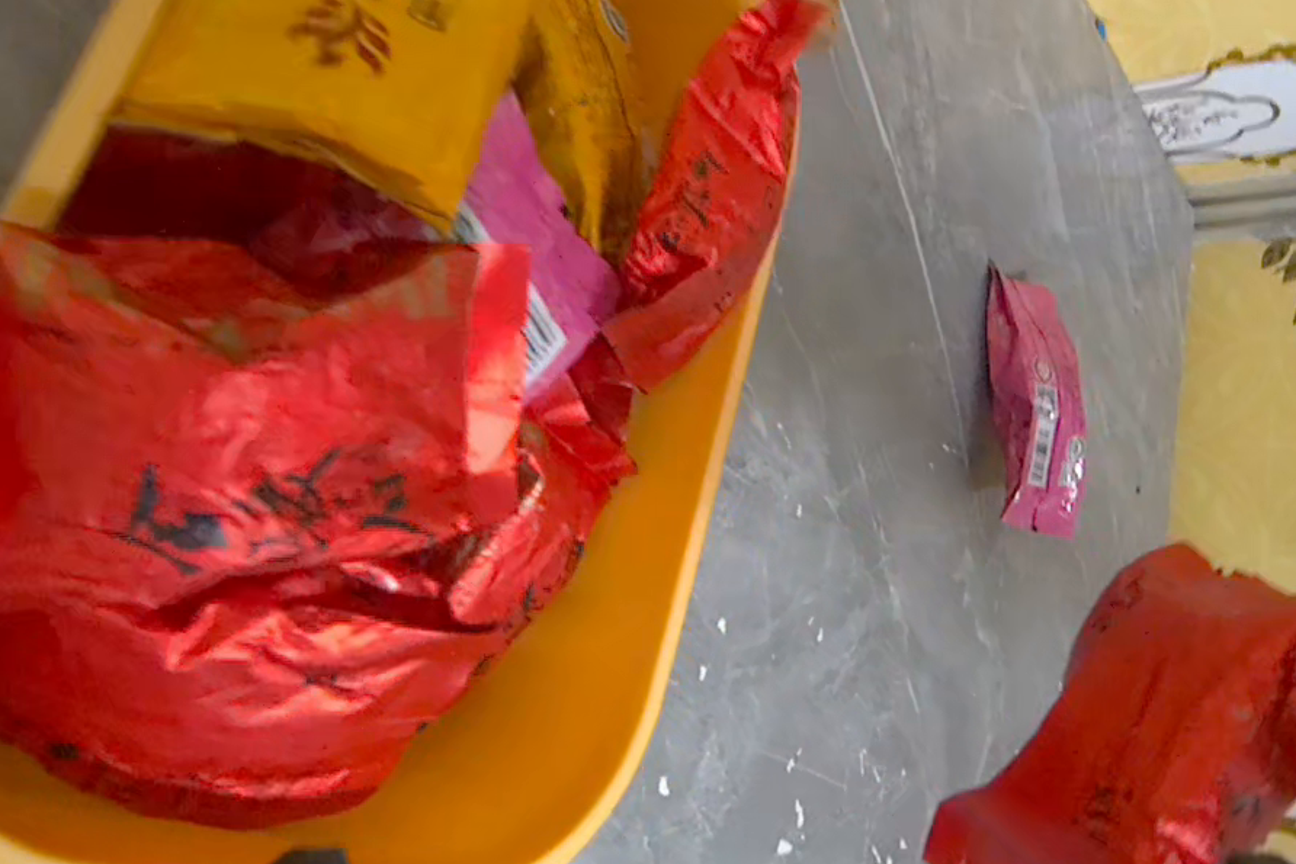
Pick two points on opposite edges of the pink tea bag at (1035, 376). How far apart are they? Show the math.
Physical size ≈ 13.4 cm
Endpoints: (1027, 282), (1049, 535)
Size in the image = √((1049 - 1027)² + (535 - 282)²) = 254 px
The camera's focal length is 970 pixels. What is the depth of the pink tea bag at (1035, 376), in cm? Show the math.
Depth = focal length · physical size / size in the image = 970 · 13.4 / 254 = 51.2 cm
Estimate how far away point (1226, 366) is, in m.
0.881
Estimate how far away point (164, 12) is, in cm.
16.2
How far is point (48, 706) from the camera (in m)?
0.163
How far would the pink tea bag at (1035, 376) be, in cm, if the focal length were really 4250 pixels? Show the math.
Depth = focal length · physical size / size in the image = 4250 · 13.4 / 254 = 224.2 cm
